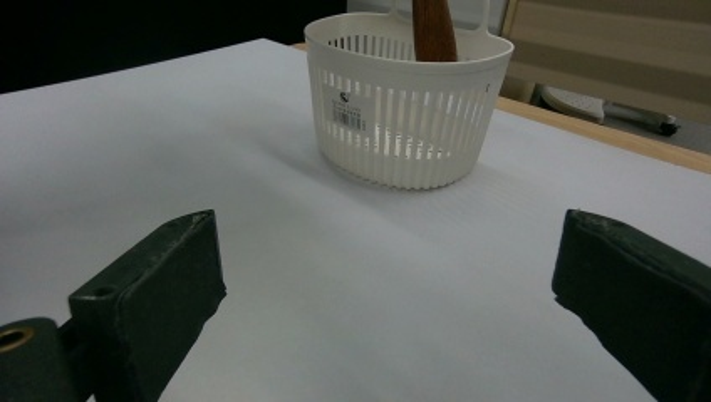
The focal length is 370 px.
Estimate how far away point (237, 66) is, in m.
0.522
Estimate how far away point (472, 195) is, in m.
0.287
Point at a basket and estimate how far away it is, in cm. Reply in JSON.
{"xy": [403, 109], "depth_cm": 24.2}
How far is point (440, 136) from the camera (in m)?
0.259
